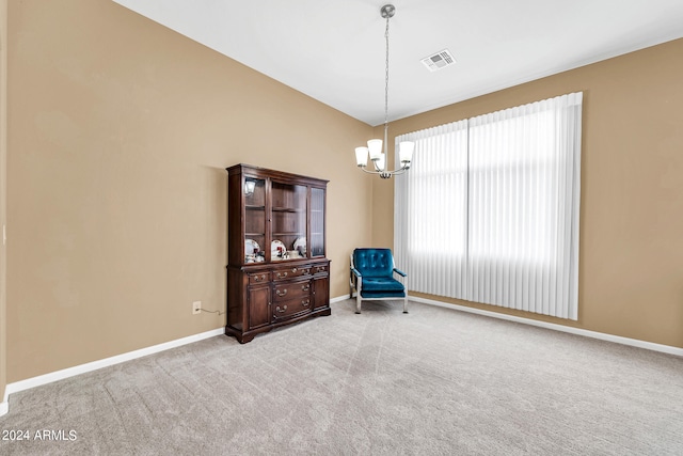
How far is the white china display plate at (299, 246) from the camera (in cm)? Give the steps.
Opposite edges: (300, 236), (300, 257)
Physical size ≈ 30.3 cm
Size in pixels = 257 − 236 = 21 px
Focal length ≈ 270 px
Depth = focal length × physical size / size in pixels = 270 × 30.3 / 21 = 389.6 cm
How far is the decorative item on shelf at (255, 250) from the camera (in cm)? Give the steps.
Opposite edges: (252, 239), (252, 262)
Physical size ≈ 28.9 cm
Size in pixels = 262 − 239 = 23 px
Depth = focal length × physical size / size in pixels = 270 × 28.9 / 23 = 339.3 cm
